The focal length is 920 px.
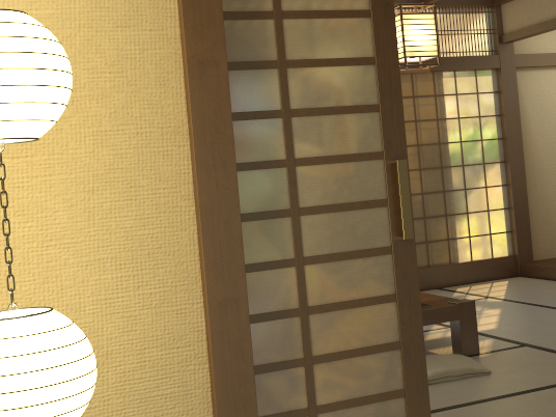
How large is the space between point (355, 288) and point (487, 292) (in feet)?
18.3

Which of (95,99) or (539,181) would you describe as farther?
(539,181)

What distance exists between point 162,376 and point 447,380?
8.73 feet

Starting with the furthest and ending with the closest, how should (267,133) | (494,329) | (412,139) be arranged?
1. (412,139)
2. (494,329)
3. (267,133)

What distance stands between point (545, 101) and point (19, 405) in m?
8.63

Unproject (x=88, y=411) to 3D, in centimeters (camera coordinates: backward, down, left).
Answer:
(-299, 64, 59)

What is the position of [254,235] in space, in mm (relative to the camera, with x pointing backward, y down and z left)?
(-3305, 97, 81)

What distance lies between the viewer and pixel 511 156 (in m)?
9.61

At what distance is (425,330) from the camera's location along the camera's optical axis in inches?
277

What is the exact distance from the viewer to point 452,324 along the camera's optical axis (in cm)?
601

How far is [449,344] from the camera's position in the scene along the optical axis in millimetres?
6376

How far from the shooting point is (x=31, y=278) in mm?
2935

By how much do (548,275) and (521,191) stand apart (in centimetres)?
98

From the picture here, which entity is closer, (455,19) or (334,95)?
(334,95)

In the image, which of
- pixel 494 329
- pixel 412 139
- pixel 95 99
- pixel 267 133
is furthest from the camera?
pixel 412 139

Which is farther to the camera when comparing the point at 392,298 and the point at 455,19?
the point at 455,19

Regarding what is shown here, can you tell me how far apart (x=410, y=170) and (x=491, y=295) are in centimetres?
158

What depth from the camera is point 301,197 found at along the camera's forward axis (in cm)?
336

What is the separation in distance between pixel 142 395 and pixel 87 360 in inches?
33.5

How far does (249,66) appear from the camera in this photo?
3.29 m

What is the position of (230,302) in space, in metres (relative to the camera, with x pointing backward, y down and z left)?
(-3.09, 0.31, 0.15)

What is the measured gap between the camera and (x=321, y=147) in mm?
3387

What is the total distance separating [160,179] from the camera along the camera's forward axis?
306 centimetres
